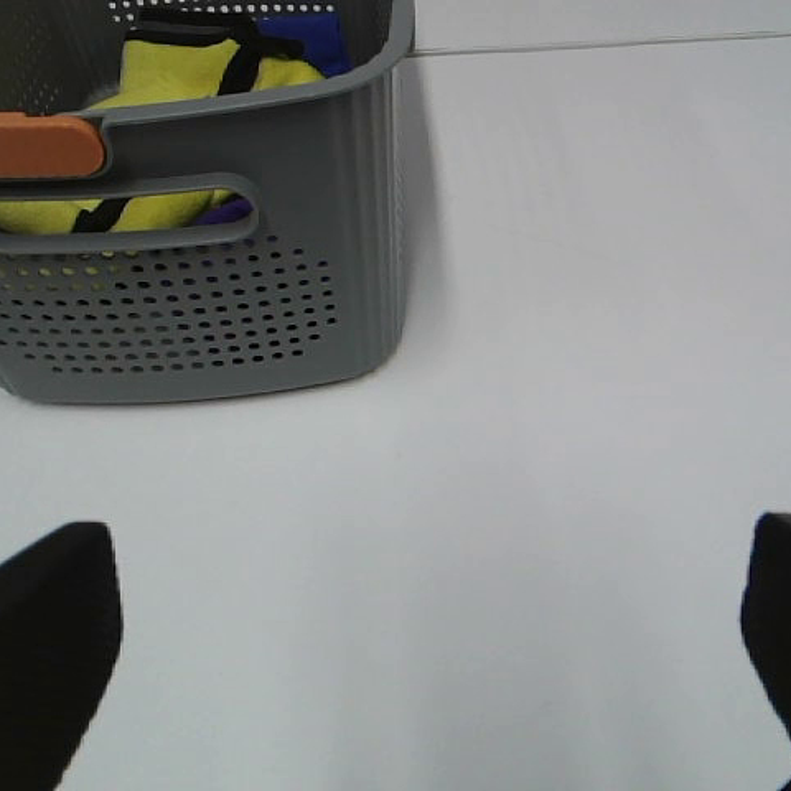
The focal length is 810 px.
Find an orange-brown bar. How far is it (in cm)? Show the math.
Pixel: (4, 145)
Endpoints: (4, 178), (6, 112)
Apparent size = √((6 − 4)² + (178 − 112)²) = 66 px
Physical size ≈ 2.3 cm
Distance from the camera = focal length × physical size / apparent size = 810 × 2.3 / 66 = 28.2 cm
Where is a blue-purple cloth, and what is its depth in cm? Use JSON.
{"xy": [318, 42], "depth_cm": 57.9}
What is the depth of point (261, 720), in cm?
33.2
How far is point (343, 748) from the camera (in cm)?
32.5
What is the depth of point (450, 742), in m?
0.326
